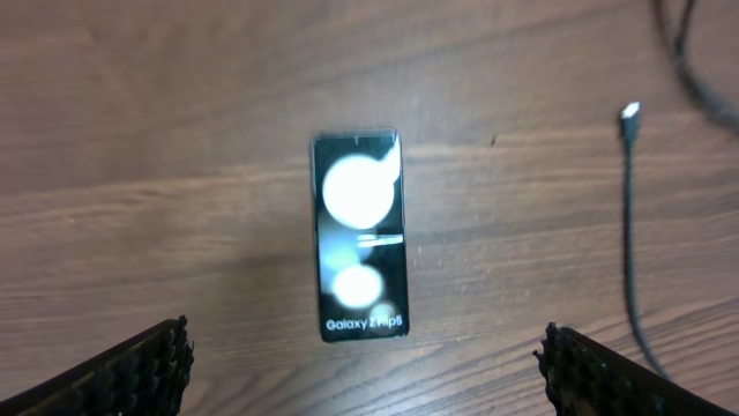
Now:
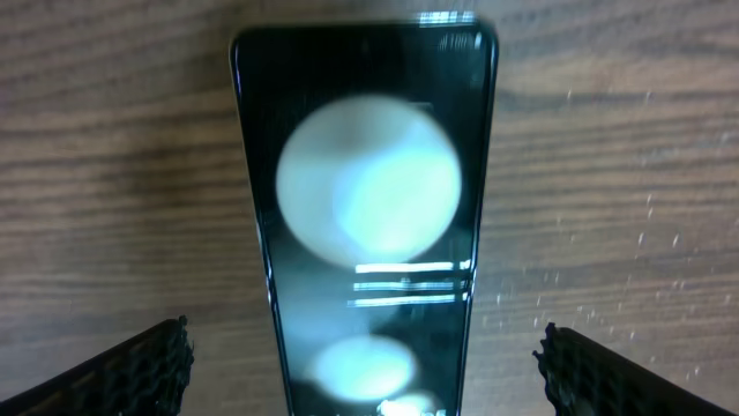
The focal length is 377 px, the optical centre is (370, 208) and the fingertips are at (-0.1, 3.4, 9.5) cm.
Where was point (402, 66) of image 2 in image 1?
[369, 147]
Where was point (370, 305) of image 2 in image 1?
[361, 246]
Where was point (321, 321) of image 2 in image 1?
[338, 256]
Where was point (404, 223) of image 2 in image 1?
[373, 206]
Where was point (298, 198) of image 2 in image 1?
[330, 195]
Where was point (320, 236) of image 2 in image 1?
[338, 212]
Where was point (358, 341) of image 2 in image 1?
[355, 267]
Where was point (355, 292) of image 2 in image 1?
[354, 240]
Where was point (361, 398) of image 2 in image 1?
[357, 305]
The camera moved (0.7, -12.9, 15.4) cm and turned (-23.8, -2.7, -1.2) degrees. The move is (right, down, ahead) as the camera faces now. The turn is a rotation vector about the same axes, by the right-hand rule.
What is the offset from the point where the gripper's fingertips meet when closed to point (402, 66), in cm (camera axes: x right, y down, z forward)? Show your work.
Same point in image 1: (369, 147)
Lens distortion: small
Without the rotation = (369, 147) rotated by (23.8, 2.7, 1.2) degrees = (392, -37)
Shift in y = -37 - 66 = -103 px
Pixels from centre = -37 - 208 = -245 px
Depth = (focal length * move down - pixels from centre * move ahead) / shift = (377 * (-12.9) - (-245) * 15.4) / (-103) = (-4863.3 - (-3773)) / (-103) = -1090.3 / (-103) = 10.6 cm
Right of the camera = (x - centre x) * depth / focal length = (402 - 370) * 10.6 / 377 = 0.9 cm
Down from the camera = (y - centre y) * depth / focal length = (66 - 208) * 10.6 / 377 = -4.0 cm
From the fingertips = (right, down, depth) - fingertips = (0.9, -4.0, 10.6) - (-0.1, 3.4, 9.5) = (1.0, -7.4, 1.1) cm
Would closing now pinch that exact spot? no
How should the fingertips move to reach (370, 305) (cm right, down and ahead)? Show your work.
Same point in image 1: (361, 246)
Lens distortion: small
Without the rotation = (361, 246) rotated by (23.8, 2.7, 1.2) degrees = (380, 85)
Shift in y = 85 - 305 = -220 px
Pixels from centre = 85 - 208 = -123 px
Depth = (focal length * move down - pixels from centre * move ahead) / shift = (377 * (-12.9) - (-123) * 15.4) / (-220) = (-4863.3 - (-1894.2)) / (-220) = -2969.1 / (-220) = 13.5 cm
Right of the camera = (x - centre x) * depth / focal length = (370 - 370) * 13.5 / 377 = 0.0 cm
Down from the camera = (y - centre y) * depth / focal length = (305 - 208) * 13.5 / 377 = 3.5 cm
From the fingertips = (right, down, depth) - fingertips = (0.0, 3.5, 13.5) - (-0.1, 3.4, 9.5) = (0.1, 0.1, 4.0) cm
Would closing now pinch that exact spot? no
